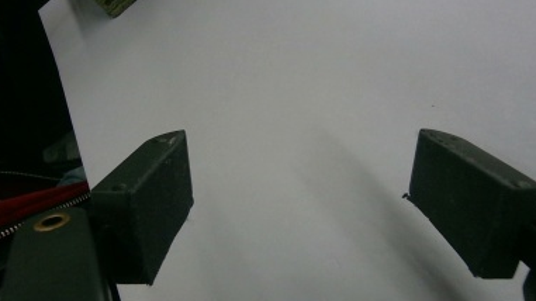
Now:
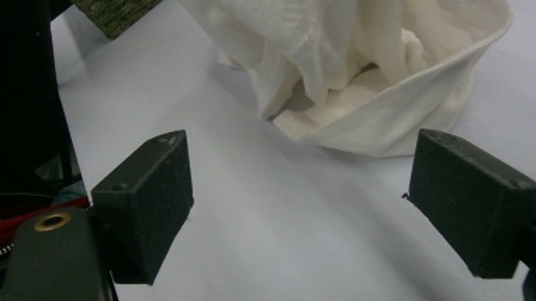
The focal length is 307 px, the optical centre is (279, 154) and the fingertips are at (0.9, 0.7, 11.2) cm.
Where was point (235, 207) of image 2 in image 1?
[239, 203]
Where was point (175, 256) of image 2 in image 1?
[176, 254]
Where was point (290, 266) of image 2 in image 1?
[296, 265]
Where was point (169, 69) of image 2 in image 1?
[172, 51]
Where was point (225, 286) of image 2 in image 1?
[229, 285]
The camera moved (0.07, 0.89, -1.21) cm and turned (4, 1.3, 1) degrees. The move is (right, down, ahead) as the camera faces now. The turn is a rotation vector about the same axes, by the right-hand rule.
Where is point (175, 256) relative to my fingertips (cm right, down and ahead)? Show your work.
Match in image 1: (176, 254)
Lens distortion: small
Corrected for the turn = (176, 254) rotated by (-4, -1.3, -1) degrees = (167, 281)
Parallax in y = 281 - 256 = 25 px
Pixels from centre = 281 - 154 = 127 px
Depth = (focal length * move down - pixels from centre * move ahead) / parallax = (307 * 0.89 - 127 * (-1.21)) / 25 = (273.23 - (-153.67)) / 25 = 426.9 / 25 = 17.1 cm
Right of the camera = (x - centre x) * depth / focal length = (175 - 279) * 17.1 / 307 = -5.8 cm
Down from the camera = (y - centre y) * depth / focal length = (256 - 154) * 17.1 / 307 = 5.7 cm
From the fingertips = (right, down, depth) - fingertips = (-5.8, 5.7, 17.1) - (0.9, 0.7, 11.2) = (-6.7, 5.0, 5.9) cm
Between the fingers? no
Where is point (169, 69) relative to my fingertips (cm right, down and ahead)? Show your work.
Match in image 1: (172, 51)
Lens distortion: small
Corrected for the turn = (172, 51) rotated by (-4, -1.3, -1) degrees = (165, 76)
Parallax in y = 76 - 69 = 7 px, too small to triangulate
Depth by eye ≈ 28.0 cm
Right of the camera = (x - centre x) * depth / focal length = (169 - 279) * 28.0 / 307 = -10.0 cm
Down from the camera = (y - centre y) * depth / focal length = (69 - 154) * 28.0 / 307 = -7.8 cm
From the fingertips = (right, down, depth) - fingertips = (-10.0, -7.8, 28.0) - (0.9, 0.7, 11.2) = (-10.9, -8.5, 16.8) cm
Between the fingers? no
